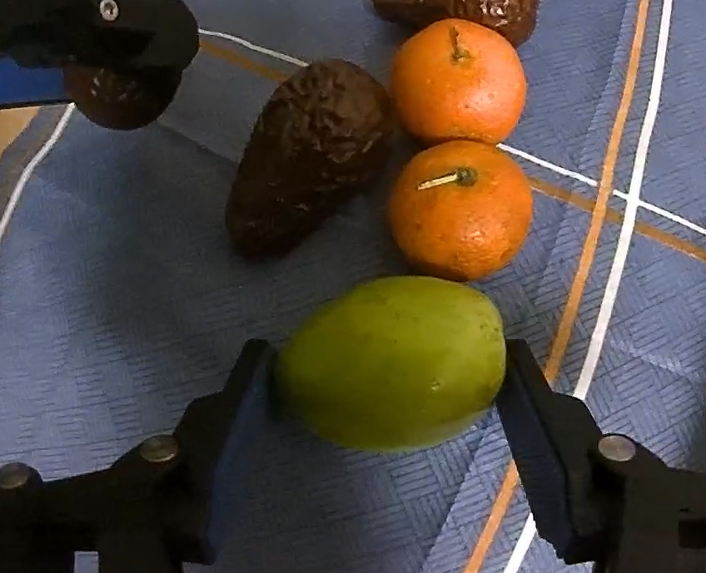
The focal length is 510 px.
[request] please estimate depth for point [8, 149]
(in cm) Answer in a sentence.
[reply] I'd say 17.1 cm.
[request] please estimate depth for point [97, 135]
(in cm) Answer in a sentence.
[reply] I'd say 16.5 cm.
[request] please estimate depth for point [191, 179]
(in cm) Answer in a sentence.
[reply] I'd say 15.4 cm.
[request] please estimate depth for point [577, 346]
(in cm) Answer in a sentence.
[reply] I'd say 12.7 cm.
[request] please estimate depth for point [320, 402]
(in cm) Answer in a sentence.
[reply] I'd say 10.5 cm.
